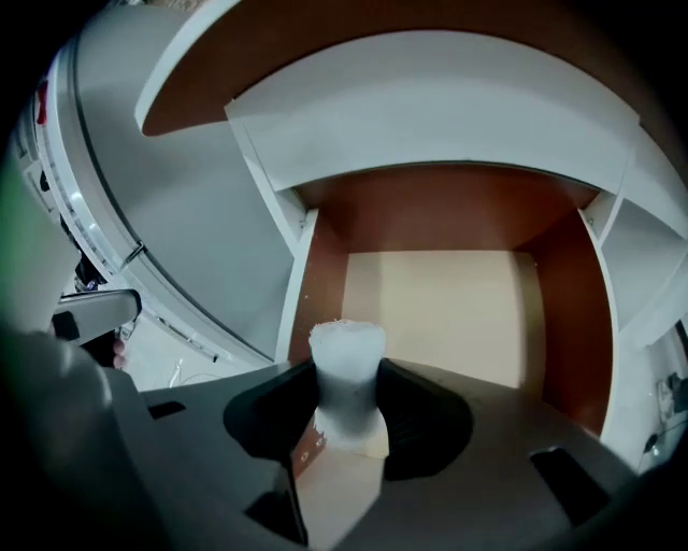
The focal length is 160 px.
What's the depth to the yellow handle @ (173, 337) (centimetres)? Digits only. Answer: yellow handle not found
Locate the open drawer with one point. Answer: (452, 307)
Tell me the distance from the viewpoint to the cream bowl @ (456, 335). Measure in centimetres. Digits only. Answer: can't see any cream bowl
